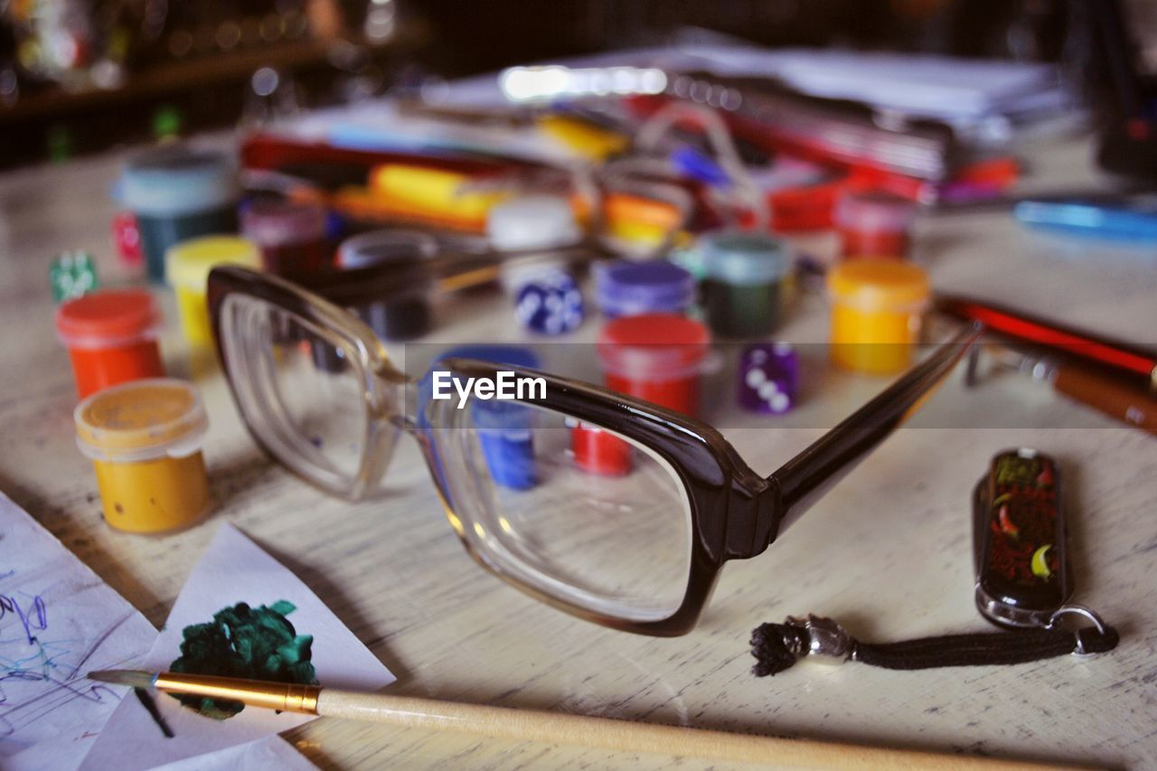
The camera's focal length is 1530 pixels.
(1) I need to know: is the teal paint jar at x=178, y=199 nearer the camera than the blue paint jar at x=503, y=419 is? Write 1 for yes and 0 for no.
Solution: 0
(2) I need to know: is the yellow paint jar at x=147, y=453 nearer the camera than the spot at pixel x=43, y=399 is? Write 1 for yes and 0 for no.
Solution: 1
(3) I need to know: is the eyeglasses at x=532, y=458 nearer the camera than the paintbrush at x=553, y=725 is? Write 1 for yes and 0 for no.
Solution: 0
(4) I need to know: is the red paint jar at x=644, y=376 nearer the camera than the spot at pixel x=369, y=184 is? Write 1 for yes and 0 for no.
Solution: 1
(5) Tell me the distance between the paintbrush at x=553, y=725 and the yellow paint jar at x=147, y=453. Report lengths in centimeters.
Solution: I'd say 11.3 cm.
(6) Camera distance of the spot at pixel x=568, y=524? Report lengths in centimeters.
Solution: About 33.6 cm from the camera.
